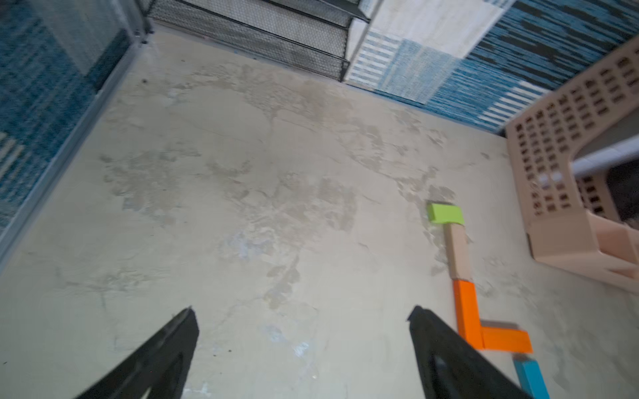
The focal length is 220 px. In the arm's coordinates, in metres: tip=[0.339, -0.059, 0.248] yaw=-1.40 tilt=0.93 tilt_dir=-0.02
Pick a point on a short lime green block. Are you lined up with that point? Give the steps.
Short lime green block: at (442, 213)
Where the gripper would land if lowered vertically: (270, 311)
Offset right in the image ≈ 0.287 m
Offset up in the image ≈ 0.144 m
Image right, in the arm's axes = (cos(yaw), sin(yaw)) = (cos(-1.40), sin(-1.40)) = (0.170, -0.985)
Image up, in the arm's axes = (-sin(yaw), cos(yaw)) = (0.985, 0.170)
Move = offset right * image right + offset up * image up = 0.287 * (0.170, -0.985) + 0.144 * (0.985, 0.170) = (0.191, -0.258) m
Target = tip + move = (0.339, -0.059) + (0.191, -0.258) = (0.530, -0.317) m
Distance to move = sqrt(0.191^2 + (-0.258)^2) = 0.321 m
Lined up (within 0.02 m)? 0.321 >= 0.02, so no
